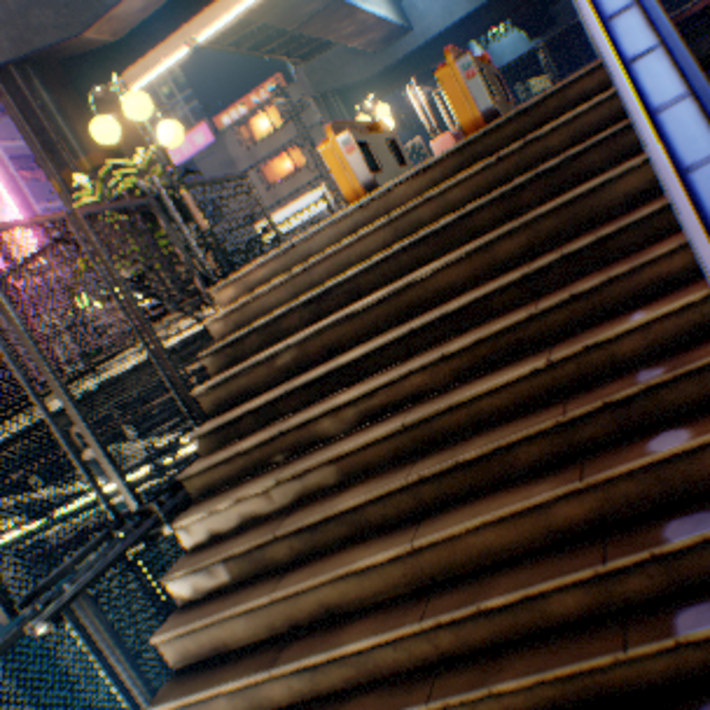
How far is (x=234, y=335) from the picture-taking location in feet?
22.2

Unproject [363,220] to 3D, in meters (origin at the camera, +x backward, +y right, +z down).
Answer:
(-6.67, 0.10, -1.16)

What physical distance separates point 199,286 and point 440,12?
3248cm

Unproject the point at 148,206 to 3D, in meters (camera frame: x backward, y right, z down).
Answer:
(-7.59, -1.99, -1.42)

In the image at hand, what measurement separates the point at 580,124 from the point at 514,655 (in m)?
3.87

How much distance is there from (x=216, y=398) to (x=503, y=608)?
3467mm

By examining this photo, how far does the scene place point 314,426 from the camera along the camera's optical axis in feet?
17.6

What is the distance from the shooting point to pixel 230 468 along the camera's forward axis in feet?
18.7

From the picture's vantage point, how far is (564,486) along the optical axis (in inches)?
147

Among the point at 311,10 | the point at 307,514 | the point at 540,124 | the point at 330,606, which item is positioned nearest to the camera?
the point at 330,606

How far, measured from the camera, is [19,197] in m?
35.9

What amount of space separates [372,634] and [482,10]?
37.2 m

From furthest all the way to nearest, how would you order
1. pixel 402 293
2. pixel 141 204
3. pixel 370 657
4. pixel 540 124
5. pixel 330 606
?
pixel 141 204
pixel 540 124
pixel 402 293
pixel 330 606
pixel 370 657

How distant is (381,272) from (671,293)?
7.92 feet

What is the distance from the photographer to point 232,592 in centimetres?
495

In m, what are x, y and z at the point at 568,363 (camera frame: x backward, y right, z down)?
(-4.28, 1.26, 0.06)

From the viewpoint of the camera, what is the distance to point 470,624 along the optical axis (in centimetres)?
374

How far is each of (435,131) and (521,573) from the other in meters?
13.7

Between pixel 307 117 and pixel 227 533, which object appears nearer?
pixel 227 533

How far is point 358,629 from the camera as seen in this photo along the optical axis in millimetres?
4108

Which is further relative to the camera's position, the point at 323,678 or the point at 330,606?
the point at 330,606

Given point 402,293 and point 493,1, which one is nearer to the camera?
point 402,293

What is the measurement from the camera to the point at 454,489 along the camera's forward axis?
4.35 metres
